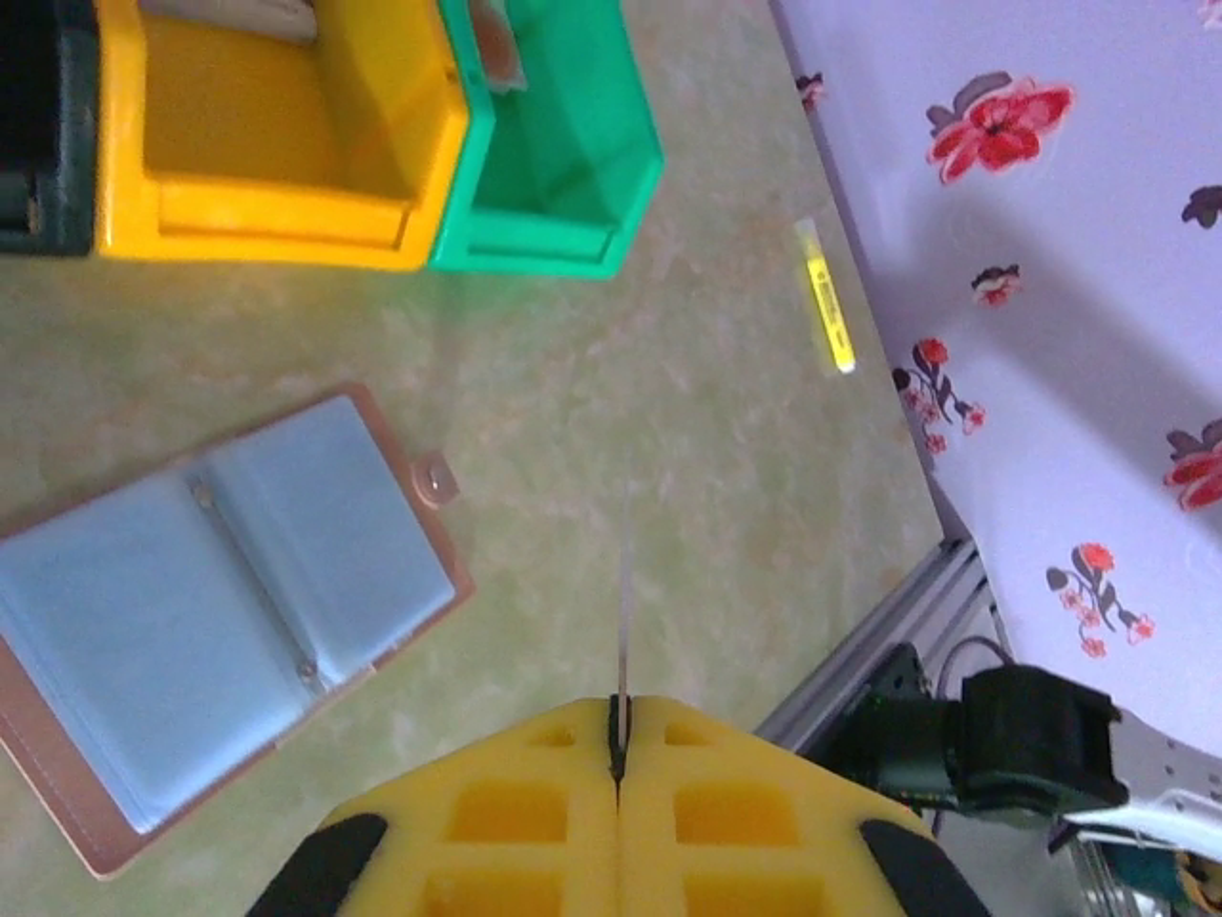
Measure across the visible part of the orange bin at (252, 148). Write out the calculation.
True size ~ 12.1 cm
Edges: (100, 135), (464, 135)
Apparent size = 464 - 100 = 364 px
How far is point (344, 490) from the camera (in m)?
0.291
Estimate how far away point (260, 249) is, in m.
0.265
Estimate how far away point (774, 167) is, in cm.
63.7
